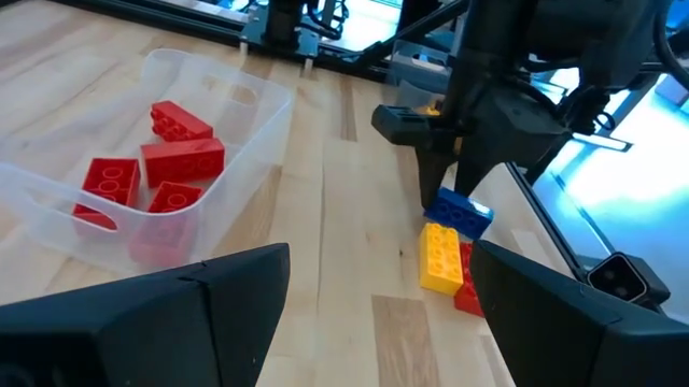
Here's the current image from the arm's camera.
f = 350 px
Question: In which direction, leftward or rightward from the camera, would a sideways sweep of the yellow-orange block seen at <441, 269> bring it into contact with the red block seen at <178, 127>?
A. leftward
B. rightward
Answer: A. leftward

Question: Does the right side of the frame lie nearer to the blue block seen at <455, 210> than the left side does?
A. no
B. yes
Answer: B. yes

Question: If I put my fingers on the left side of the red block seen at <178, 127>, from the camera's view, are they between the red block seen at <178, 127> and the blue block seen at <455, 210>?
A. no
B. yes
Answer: A. no

